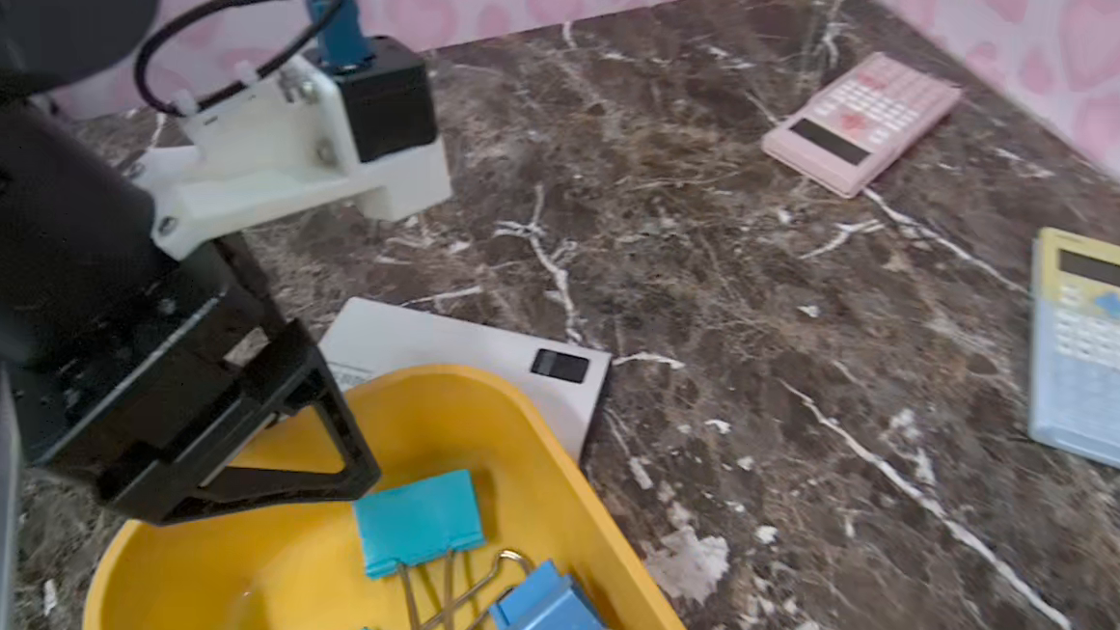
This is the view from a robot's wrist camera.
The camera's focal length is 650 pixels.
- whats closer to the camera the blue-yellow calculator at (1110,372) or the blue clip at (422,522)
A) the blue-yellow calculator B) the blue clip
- B) the blue clip
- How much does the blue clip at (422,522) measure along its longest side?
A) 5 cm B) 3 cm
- A) 5 cm
